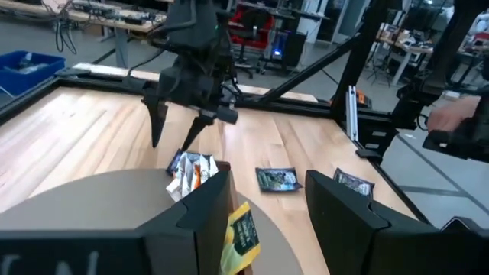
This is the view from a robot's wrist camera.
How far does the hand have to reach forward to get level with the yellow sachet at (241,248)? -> roughly 3.8 in
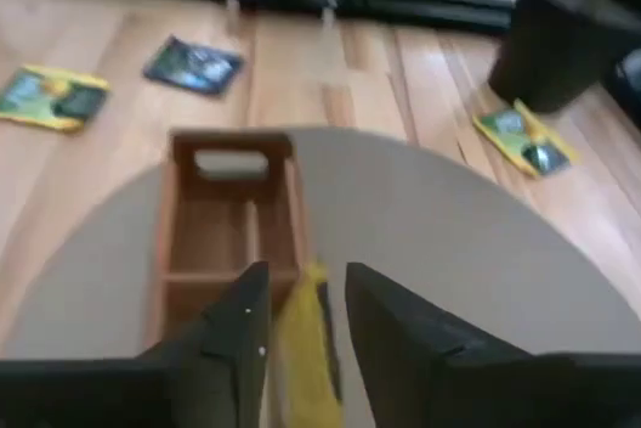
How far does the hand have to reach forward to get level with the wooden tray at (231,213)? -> roughly 5.7 in
